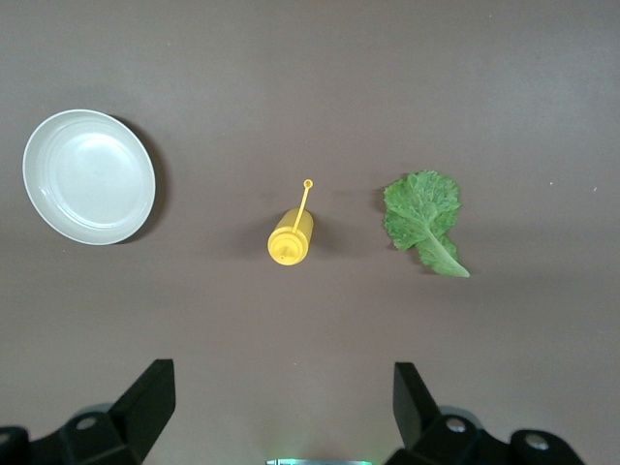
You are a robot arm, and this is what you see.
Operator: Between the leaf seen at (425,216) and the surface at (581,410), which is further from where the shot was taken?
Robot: the surface at (581,410)
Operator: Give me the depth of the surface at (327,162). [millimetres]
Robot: 552 millimetres
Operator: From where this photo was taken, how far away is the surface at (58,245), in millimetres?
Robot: 599 millimetres
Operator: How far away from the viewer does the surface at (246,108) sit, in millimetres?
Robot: 539 millimetres
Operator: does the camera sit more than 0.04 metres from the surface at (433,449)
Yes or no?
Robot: yes
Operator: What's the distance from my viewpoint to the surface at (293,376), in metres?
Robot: 0.638 metres
